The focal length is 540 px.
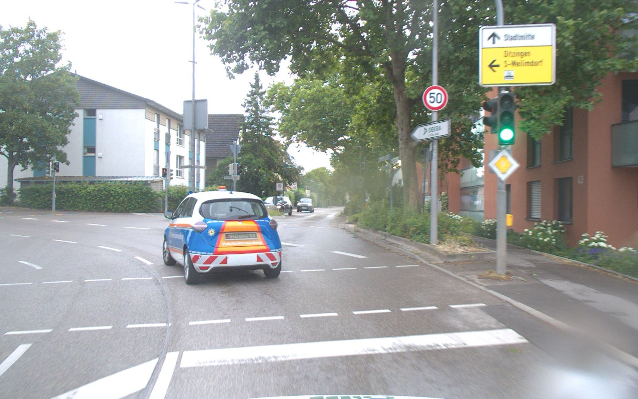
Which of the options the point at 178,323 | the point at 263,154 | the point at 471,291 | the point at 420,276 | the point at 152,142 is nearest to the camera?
the point at 178,323

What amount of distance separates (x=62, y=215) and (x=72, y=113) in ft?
45.8

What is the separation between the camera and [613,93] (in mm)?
16896

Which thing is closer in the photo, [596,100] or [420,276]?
[420,276]

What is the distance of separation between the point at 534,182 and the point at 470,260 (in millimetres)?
12798

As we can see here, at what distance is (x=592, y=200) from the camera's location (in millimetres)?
16939

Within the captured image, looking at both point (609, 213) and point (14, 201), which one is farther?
point (14, 201)

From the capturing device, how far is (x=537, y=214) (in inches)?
885

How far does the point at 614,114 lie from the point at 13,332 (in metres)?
17.1

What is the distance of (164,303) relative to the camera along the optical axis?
778 centimetres

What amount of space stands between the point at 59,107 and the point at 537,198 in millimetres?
32670

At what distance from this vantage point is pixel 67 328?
6384 mm

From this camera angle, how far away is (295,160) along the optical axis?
221 ft

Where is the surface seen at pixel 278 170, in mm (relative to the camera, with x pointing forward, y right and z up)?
(66336, -5670, 3063)

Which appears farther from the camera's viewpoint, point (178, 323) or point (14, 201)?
point (14, 201)

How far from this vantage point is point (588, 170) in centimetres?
1703

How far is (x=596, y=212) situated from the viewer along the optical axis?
55.4ft

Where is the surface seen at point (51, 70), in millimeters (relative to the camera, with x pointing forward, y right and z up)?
(38126, -19416, 8484)

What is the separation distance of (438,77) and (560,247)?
5663 mm

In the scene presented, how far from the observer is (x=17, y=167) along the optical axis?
42.9 metres

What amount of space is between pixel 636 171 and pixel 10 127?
3488 cm

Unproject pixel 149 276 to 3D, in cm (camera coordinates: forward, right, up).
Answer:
(1014, -330, -145)

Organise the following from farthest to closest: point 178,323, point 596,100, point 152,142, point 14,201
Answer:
point 152,142 > point 14,201 > point 596,100 > point 178,323
